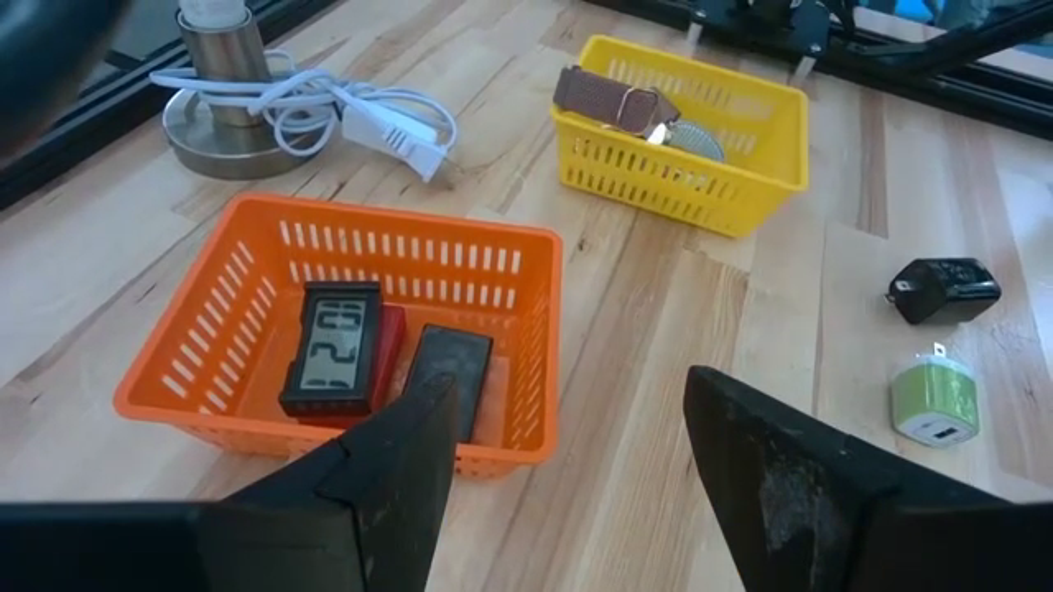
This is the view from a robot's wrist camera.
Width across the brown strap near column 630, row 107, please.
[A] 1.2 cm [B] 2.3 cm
B
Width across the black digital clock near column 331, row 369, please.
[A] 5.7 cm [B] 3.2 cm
B
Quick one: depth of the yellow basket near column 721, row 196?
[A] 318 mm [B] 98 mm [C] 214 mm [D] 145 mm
A
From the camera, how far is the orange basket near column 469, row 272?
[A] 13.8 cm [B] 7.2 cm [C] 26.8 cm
C
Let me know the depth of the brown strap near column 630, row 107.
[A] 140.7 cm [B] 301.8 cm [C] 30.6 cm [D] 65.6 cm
C
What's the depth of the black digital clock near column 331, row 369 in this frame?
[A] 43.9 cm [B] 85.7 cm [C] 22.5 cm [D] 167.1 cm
C
